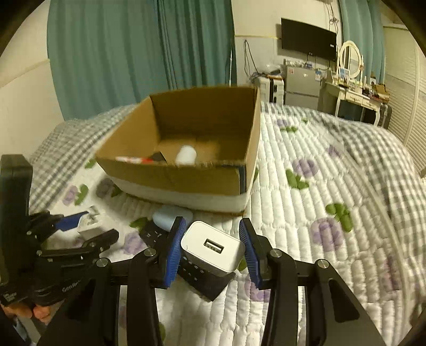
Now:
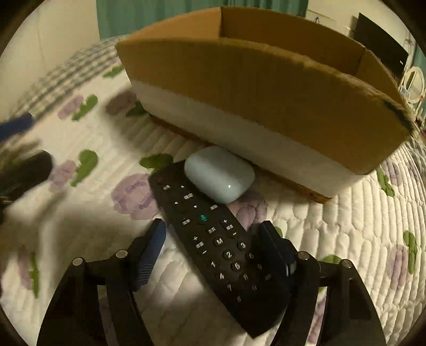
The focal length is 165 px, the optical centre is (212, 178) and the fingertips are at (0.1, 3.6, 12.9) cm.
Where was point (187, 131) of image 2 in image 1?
[149, 200]
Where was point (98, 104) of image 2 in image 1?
[89, 191]
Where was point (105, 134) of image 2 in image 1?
[102, 211]
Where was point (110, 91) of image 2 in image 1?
[94, 180]
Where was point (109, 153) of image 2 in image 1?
[110, 223]
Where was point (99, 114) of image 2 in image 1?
[93, 198]
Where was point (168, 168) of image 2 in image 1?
[146, 224]
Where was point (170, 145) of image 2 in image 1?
[143, 210]
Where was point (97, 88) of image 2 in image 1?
[83, 178]
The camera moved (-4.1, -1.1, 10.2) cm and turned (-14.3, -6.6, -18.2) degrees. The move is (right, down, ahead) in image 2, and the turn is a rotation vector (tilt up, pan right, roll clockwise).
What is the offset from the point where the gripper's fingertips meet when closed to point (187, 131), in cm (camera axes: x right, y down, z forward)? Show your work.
Same point in image 1: (149, 200)
Lens distortion: too large to triangulate
Depth: about 14.6 cm
Right of the camera: about -2.3 cm
Down from the camera: about -4.3 cm
Offset = (right, down, depth) - fingertips = (-2.3, -4.3, 14.6) - (0.1, 3.6, 12.9) = (-2.4, -7.9, 1.7) cm
Between the fingers? no
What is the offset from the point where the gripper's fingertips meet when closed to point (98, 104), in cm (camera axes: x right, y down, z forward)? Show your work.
Same point in image 1: (89, 191)
Lens distortion: too large to triangulate
Depth: about 16.5 cm
Right of the camera: about -15.4 cm
Down from the camera: about -10.1 cm
Offset = (right, down, depth) - fingertips = (-15.4, -10.1, 16.5) - (0.1, 3.6, 12.9) = (-15.5, -13.7, 3.6) cm
Between the fingers? no
